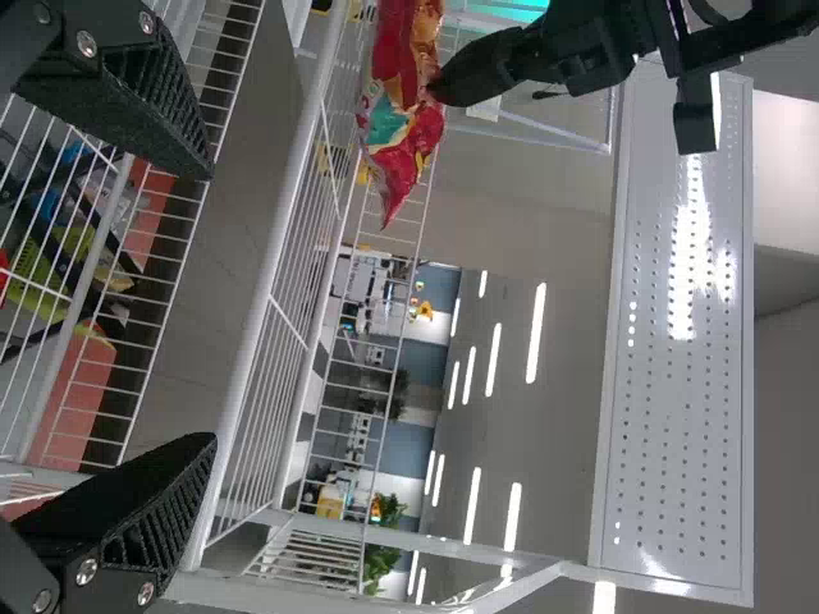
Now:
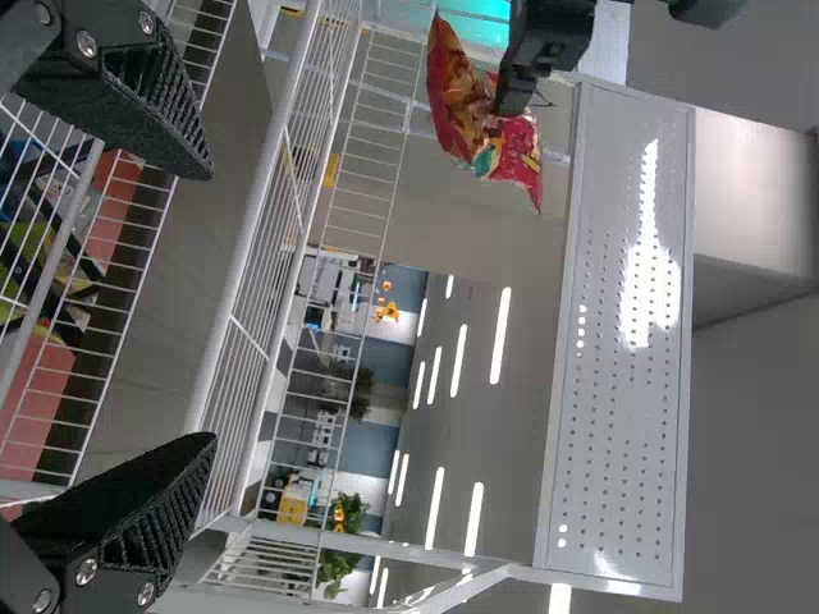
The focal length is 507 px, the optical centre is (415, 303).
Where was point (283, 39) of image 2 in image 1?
[312, 36]
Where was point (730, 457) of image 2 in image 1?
[786, 456]
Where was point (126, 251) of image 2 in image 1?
[164, 243]
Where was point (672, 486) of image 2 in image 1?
[738, 483]
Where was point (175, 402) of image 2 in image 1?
[215, 397]
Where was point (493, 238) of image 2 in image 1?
[529, 232]
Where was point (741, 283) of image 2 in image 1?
[795, 272]
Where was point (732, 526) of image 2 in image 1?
[791, 529]
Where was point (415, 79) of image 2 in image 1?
hidden
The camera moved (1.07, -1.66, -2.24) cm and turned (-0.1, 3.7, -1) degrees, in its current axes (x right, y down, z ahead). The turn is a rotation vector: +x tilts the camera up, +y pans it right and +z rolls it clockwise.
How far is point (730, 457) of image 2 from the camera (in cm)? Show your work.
Match in image 1: (786, 456)
Lens distortion: small
Without the rotation = (786, 456) rotated by (0.1, -3.7, 1) degrees = (735, 454)
Parallax in x = 735 - 730 = 5 px, too small to triangulate
Depth ≈ 216.5 cm
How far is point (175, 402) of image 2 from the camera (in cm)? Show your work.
Match in image 1: (215, 397)
Lens distortion: small
Without the rotation = (215, 397) rotated by (0.1, -3.7, 1) degrees = (175, 395)
Parallax in y = 395 - 402 = -7 px, too small to triangulate
Depth ≈ 80.2 cm
